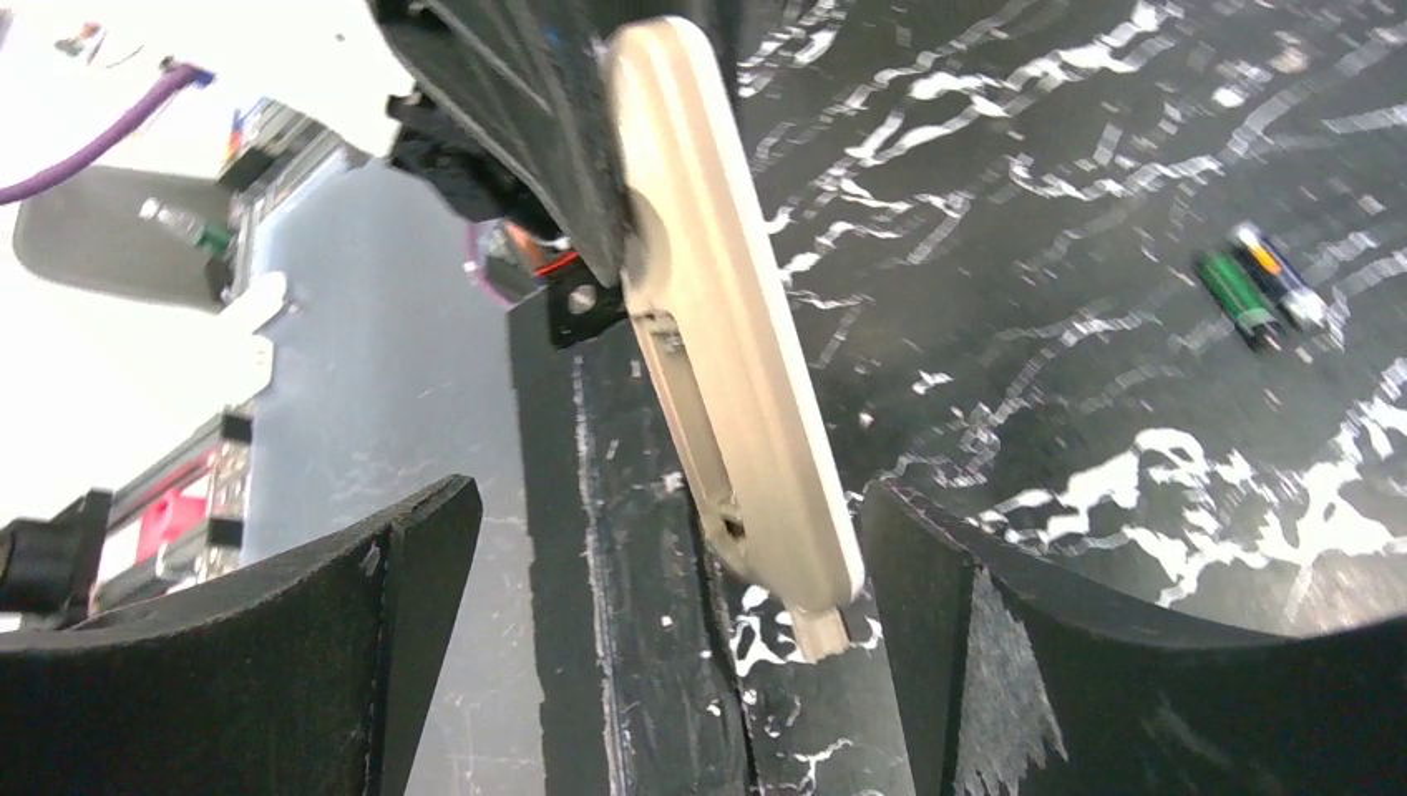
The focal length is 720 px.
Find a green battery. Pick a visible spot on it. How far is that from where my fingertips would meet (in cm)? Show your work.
Where the fingertips would meet: at (666, 490), depth: about 14.9 cm
Green battery: at (1228, 282), depth: about 26.7 cm
Forward = object depth - fingertip depth = 26.7 - 14.9 = 11.8 cm
Right of the fingertips: about 20.4 cm
Down from the fingertips: about -6.4 cm
Distance = sqrt(forward^2 + right^2 + down^2) = sqrt(11.8^2 + 20.4^2 + (-6.4)^2) = 24.4 cm
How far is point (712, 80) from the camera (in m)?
0.138
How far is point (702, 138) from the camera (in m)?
0.136
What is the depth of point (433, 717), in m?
0.456
